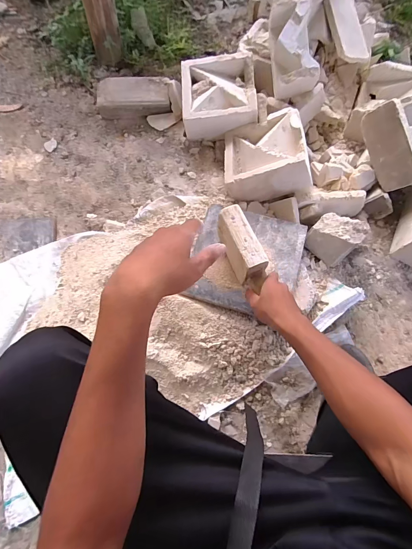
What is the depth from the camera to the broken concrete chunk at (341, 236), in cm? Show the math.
Opposite edges: (365, 221), (324, 264)
Real span across the line of sight ≈ 14.5 cm
Apparent span = √((365 − 324)² + (264 − 221)²) = 59 px
Focal length ≈ 310 px
Distance = focal length × real span ÷ apparent span = 310 × 14.5 ÷ 59 = 76.2 cm
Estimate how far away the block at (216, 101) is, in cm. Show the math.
Opposite edges: (218, 55), (218, 139)
Real span across the line of sight ≈ 23.5 cm
Apparent span = 139 − 55 = 84 px
Distance = focal length × real span ÷ apparent span = 310 × 23.5 ÷ 84 = 86.7 cm
